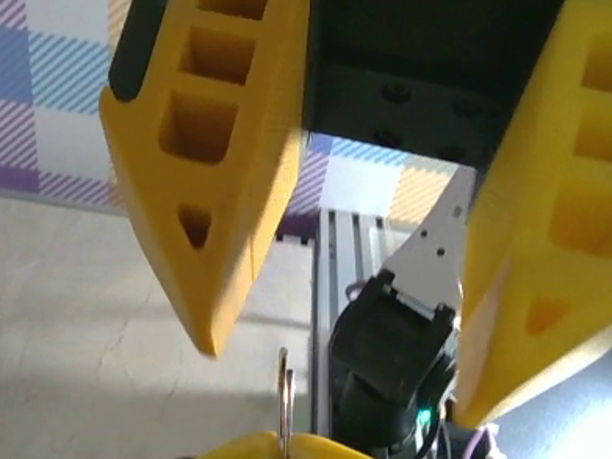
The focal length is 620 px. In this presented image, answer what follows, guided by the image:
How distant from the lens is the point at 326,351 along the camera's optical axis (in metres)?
0.581

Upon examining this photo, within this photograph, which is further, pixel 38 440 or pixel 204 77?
pixel 38 440

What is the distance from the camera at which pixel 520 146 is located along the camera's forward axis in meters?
0.097

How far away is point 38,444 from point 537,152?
461 mm

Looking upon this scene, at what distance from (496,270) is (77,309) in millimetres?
535

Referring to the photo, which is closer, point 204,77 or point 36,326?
point 204,77

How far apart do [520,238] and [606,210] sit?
0.014m

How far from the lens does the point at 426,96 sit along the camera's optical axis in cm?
13.7

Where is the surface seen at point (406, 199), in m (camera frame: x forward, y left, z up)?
(0.767, -0.123, 0.036)

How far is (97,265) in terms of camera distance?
24.24 inches

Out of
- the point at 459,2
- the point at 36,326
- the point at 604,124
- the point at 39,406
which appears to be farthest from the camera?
the point at 36,326

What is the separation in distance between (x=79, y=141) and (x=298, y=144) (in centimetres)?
66.5

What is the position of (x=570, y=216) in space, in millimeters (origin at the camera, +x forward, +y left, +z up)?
(88, -37, 2)

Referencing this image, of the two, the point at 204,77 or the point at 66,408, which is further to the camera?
the point at 66,408

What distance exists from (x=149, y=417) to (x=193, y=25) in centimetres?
44.5

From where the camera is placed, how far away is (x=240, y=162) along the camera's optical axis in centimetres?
8.6

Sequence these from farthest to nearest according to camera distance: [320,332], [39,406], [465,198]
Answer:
[320,332]
[39,406]
[465,198]

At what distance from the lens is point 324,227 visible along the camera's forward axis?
0.743 metres

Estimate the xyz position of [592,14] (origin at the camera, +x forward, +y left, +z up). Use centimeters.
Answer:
(9.1, -4.2, 3.1)

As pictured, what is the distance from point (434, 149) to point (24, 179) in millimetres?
725

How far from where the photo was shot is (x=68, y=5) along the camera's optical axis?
63.7 centimetres

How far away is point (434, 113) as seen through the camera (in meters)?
0.140

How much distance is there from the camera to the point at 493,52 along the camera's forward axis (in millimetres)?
127
